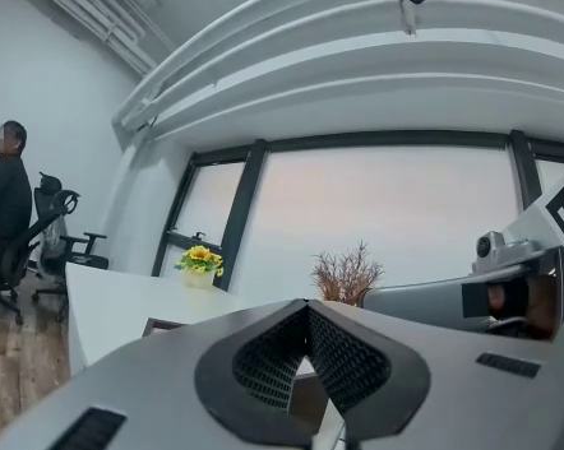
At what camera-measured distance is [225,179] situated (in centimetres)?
161.0

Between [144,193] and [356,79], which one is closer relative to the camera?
[356,79]

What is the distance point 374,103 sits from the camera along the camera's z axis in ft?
2.588

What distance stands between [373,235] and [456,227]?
0.417 metres

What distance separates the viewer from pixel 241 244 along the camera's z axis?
1360 millimetres

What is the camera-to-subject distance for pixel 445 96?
0.580 metres

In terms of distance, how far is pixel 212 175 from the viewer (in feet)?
5.660

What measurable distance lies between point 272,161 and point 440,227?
1.178 metres

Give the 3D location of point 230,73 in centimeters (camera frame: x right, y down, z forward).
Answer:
(-35.9, -96.3, 101.4)

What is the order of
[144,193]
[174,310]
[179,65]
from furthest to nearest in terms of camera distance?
[144,193], [179,65], [174,310]

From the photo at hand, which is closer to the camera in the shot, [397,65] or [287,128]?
[397,65]

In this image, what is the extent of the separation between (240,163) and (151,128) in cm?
148.2

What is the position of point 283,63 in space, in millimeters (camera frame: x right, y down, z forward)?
(-13, -988, 946)

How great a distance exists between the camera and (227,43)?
5.083ft

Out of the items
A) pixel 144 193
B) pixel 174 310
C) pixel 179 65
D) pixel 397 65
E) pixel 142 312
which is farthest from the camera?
pixel 144 193

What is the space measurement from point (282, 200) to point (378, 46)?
105.9cm

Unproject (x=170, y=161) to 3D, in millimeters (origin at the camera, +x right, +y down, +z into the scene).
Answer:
(-1118, -605, 1734)

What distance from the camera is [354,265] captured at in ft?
1.778

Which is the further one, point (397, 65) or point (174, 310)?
point (397, 65)

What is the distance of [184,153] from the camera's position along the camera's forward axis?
1833 mm

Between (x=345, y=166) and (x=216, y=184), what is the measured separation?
112.6 cm

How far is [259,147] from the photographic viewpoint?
139.7 centimetres

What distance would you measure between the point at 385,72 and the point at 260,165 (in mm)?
1038
